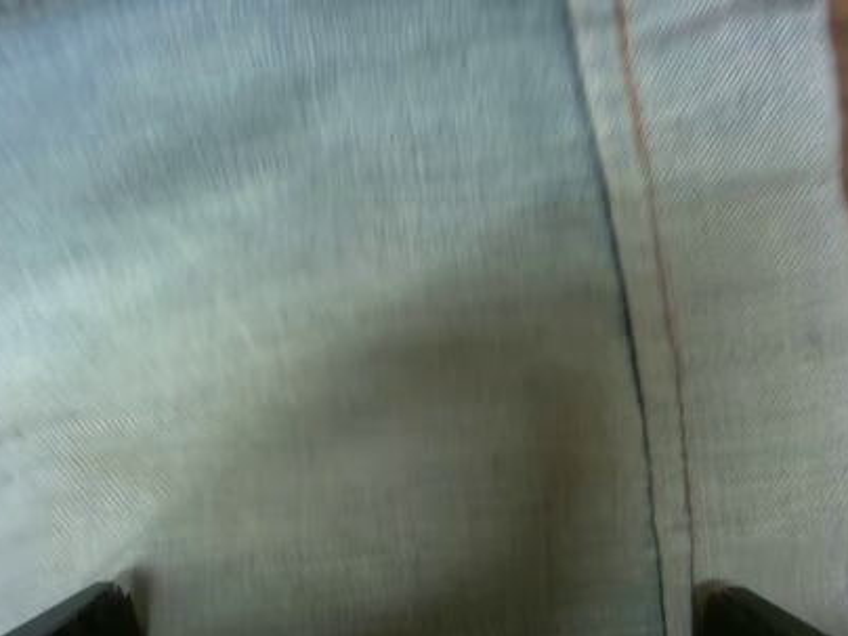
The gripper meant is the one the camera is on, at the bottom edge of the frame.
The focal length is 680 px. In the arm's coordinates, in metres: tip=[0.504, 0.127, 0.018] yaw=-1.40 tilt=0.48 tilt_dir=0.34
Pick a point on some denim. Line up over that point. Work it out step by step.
Denim: at (303, 305)
Where the gripper would land: (422, 595)
Offset right in the picture ≈ -0.020 m
Offset up in the picture ≈ 0.047 m
Picture right, in the arm's axes = (cos(yaw), sin(yaw)) = (cos(-1.40), sin(-1.40)) = (0.170, -0.985)
Picture up, in the arm's axes = (-sin(yaw), cos(yaw)) = (0.985, 0.170)
Move = offset right × picture right + offset up × picture up = -0.020 × (0.170, -0.985) + 0.047 × (0.985, 0.170) = (0.043, 0.028) m
Goal = tip + move = (0.504, 0.127) + (0.043, 0.028) = (0.547, 0.155) m
Length of the move = √(0.043² + 0.028²) = 0.051 m
Already lined up (within 0.02 m)? 0.051 ≥ 0.02, so no
